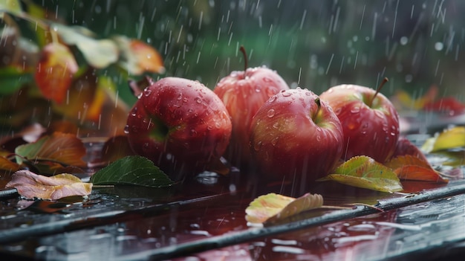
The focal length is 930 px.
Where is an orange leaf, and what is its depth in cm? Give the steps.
Location: (48, 185)
Opposite edges: (7, 183), (91, 189)
Apparent span = √((91 − 7)² + (189 − 183)²) = 84 px
True span ≈ 6.1 cm
Distance from the camera = focal length × true span / apparent span = 930 × 6.1 / 84 = 67.5 cm
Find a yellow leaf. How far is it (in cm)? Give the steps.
Location: (280, 207)
Opposite edges: (246, 213), (322, 199)
Apparent span = √((322 − 246)² + (213 − 199)²) = 77 px
True span ≈ 5.1 cm
Distance from the camera = focal length × true span / apparent span = 930 × 5.1 / 77 = 61.6 cm
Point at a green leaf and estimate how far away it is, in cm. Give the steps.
Location: (365, 175)
Opposite edges: (318, 179), (400, 181)
Apparent span = √((400 − 318)² + (181 − 179)²) = 82 px
True span ≈ 6.3 cm
Distance from the camera = focal length × true span / apparent span = 930 × 6.3 / 82 = 71.5 cm
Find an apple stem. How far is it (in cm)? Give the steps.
Location: (378, 90)
Opposite edges: (368, 105), (387, 77)
Apparent span = √((387 − 368)² + (105 − 77)²) = 34 px
True span ≈ 2.8 cm
Distance from the camera = focal length × true span / apparent span = 930 × 2.8 / 34 = 76.6 cm
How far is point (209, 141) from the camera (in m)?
0.73
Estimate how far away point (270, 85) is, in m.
0.79
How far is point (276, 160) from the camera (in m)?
0.72
